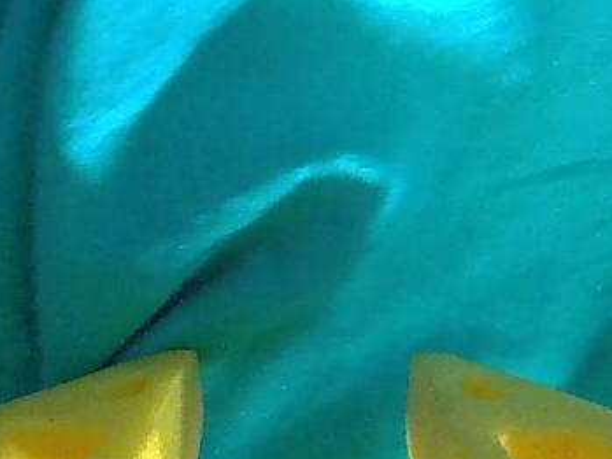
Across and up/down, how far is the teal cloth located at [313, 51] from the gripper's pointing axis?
0.1 cm to the right, 4.3 cm up
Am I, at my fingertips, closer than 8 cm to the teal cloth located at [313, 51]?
yes
